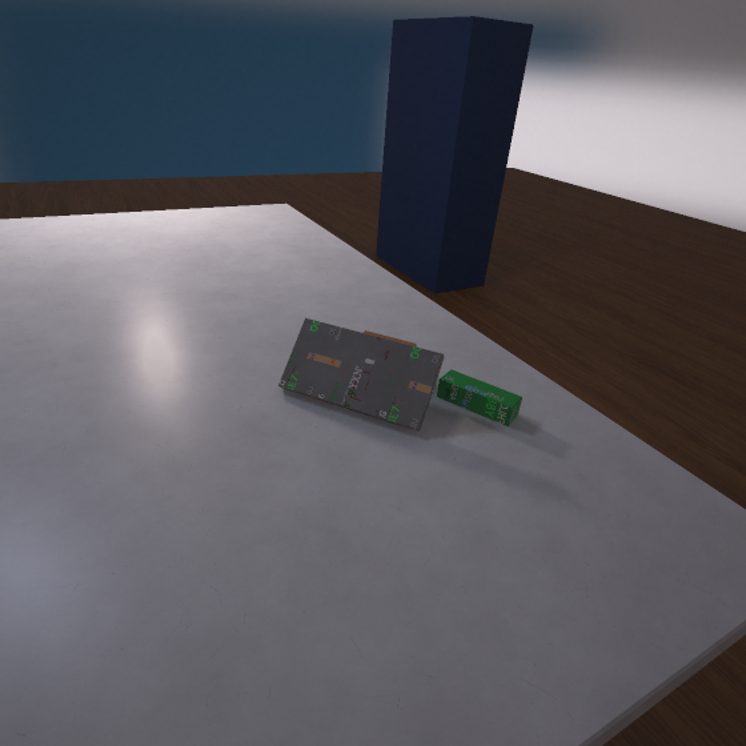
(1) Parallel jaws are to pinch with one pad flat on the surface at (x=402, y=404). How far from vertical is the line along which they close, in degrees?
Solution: 45
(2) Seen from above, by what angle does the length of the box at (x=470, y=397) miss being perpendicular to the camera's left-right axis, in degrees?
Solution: 57
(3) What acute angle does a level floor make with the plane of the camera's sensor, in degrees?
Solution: 59
